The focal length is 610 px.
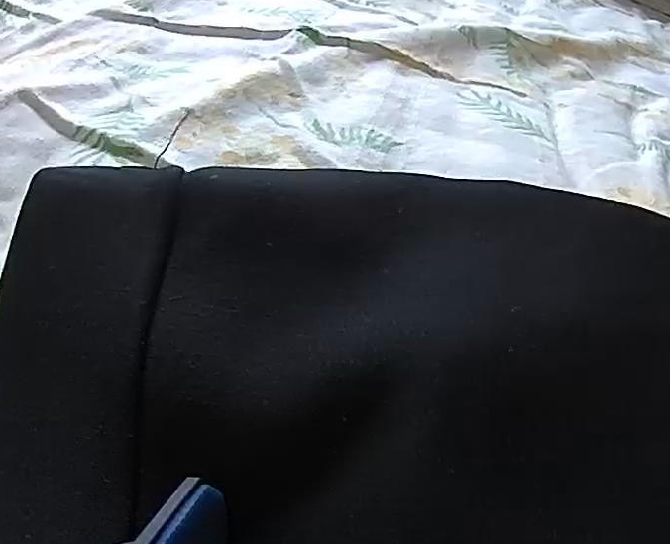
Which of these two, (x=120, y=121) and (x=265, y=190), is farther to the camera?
(x=120, y=121)

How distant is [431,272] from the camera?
153mm

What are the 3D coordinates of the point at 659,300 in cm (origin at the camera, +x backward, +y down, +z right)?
(-16.0, 0.8, 9.4)

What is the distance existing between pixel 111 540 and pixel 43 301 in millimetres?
58

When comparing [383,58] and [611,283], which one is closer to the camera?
[611,283]

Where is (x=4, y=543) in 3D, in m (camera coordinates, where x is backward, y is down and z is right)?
(-0.096, 0.049, -0.066)

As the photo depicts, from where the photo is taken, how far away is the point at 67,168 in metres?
0.161

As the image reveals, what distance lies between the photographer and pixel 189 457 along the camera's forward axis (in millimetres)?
114

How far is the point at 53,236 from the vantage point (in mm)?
143

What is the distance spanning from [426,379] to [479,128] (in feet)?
0.587

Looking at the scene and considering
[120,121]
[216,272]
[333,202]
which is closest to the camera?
[216,272]

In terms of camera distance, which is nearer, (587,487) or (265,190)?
(587,487)

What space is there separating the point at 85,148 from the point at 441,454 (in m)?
0.165

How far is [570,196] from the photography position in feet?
0.615

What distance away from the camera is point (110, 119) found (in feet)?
0.728

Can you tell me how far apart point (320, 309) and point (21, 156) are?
136 mm

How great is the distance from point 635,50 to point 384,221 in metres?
0.422

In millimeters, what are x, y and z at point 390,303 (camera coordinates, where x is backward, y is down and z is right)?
(-144, 7, 13)

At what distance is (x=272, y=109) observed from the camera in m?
0.242

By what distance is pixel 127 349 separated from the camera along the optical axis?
0.126m

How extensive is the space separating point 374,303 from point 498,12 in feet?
1.337

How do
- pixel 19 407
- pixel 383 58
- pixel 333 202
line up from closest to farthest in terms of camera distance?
pixel 19 407 < pixel 333 202 < pixel 383 58

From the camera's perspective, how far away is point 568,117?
0.315 meters
